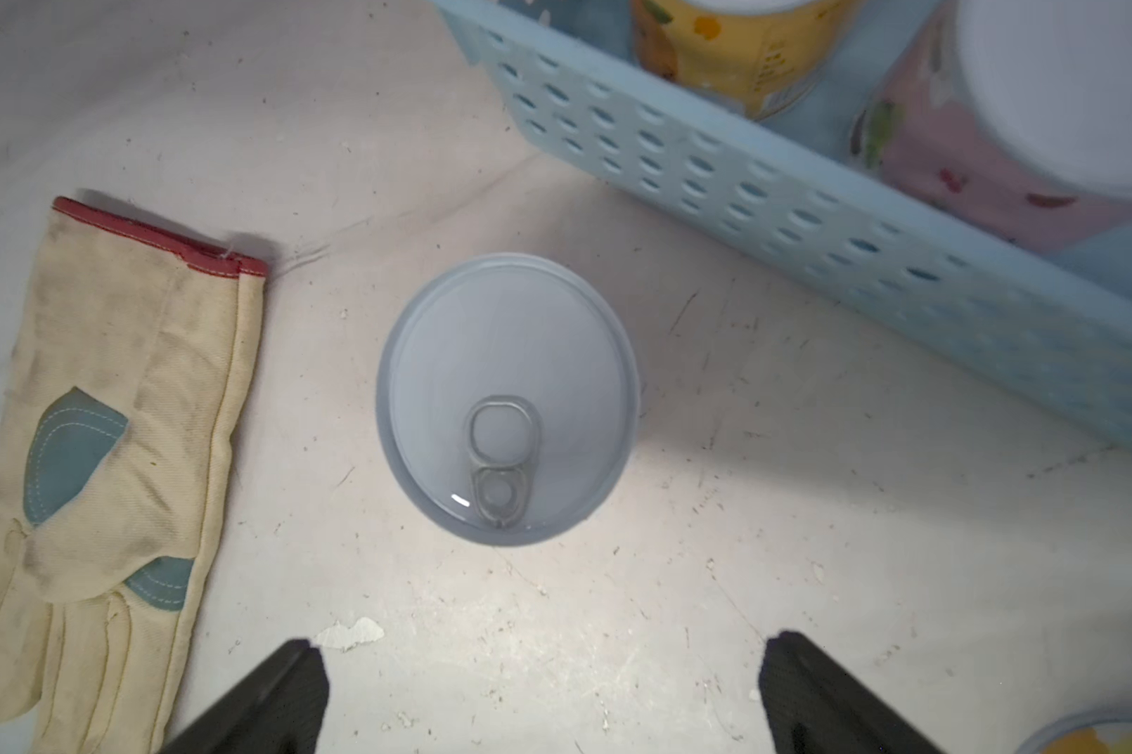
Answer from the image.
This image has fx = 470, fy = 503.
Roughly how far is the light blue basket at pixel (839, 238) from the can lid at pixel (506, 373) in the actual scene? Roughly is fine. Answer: 9 centimetres
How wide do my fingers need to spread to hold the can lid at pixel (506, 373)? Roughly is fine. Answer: 8 centimetres
